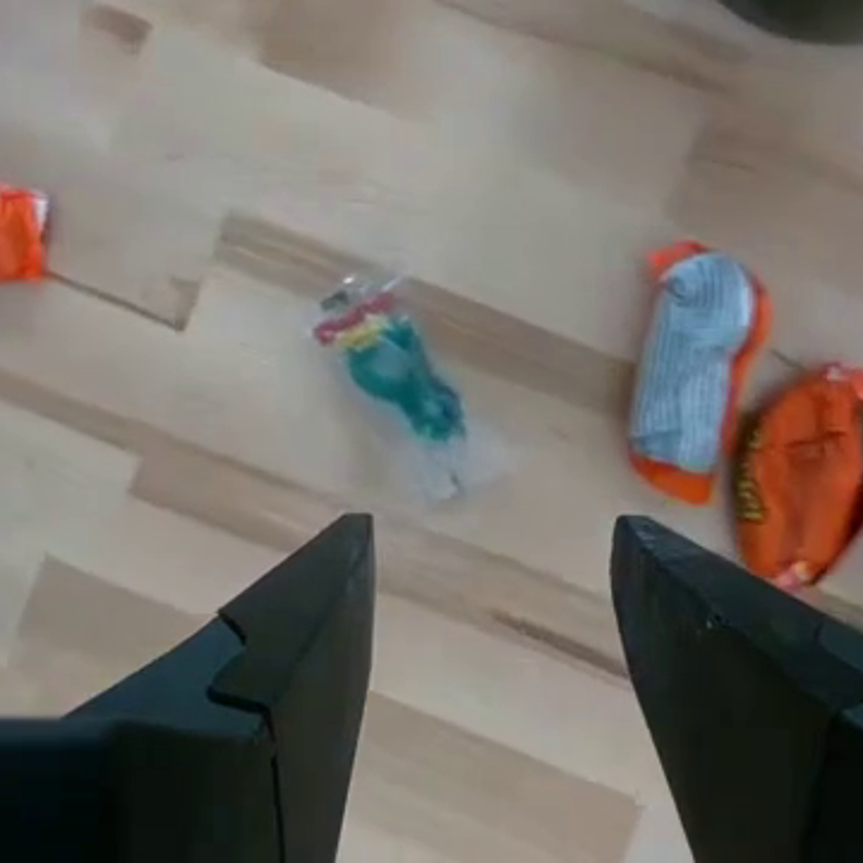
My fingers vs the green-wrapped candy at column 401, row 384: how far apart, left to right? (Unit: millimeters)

Looks like 22 millimeters to the left.

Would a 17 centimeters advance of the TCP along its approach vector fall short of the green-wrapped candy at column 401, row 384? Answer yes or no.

No

